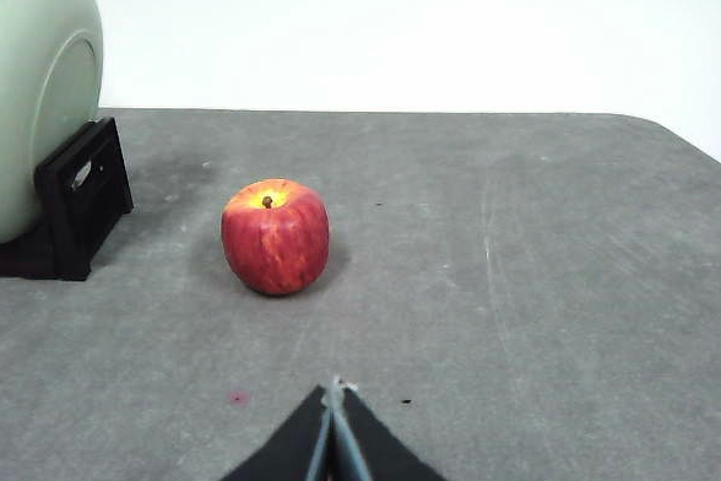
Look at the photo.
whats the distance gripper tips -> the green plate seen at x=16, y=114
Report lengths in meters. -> 0.280 m
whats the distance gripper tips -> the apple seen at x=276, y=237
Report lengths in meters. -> 0.212 m
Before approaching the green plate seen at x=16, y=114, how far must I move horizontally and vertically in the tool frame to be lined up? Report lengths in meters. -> left: 0.179 m and up: 0.052 m
